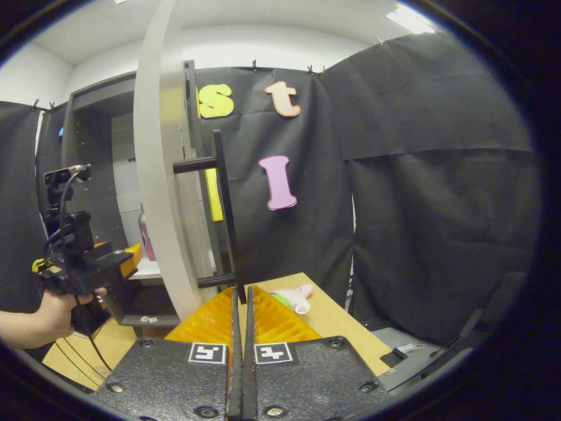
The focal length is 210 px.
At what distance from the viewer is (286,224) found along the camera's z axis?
988mm

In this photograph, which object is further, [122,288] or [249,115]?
[249,115]

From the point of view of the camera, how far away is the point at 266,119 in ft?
3.161

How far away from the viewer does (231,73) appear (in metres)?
0.875

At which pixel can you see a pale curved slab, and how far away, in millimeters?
[156, 187], 83 millimeters

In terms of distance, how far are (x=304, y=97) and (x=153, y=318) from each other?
1363mm

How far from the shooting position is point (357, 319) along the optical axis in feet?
3.813

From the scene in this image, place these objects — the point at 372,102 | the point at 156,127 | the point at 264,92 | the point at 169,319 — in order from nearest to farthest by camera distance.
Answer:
the point at 156,127, the point at 169,319, the point at 372,102, the point at 264,92

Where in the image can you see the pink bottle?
(145, 236)

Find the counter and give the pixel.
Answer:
[333, 318]

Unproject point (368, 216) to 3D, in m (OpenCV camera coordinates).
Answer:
(0.475, 0.033, 0.999)

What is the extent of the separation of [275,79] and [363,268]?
1350mm

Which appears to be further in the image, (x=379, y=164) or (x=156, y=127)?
(x=379, y=164)

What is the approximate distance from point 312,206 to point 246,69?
3.230 ft

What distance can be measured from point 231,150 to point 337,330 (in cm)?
96.0

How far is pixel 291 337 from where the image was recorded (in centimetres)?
7.5

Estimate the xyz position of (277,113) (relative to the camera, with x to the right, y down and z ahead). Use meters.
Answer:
(0.007, -0.595, 0.976)

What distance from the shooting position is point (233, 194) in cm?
90.7

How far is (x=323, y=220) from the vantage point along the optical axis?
104.1cm

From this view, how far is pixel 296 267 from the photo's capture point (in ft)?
3.355
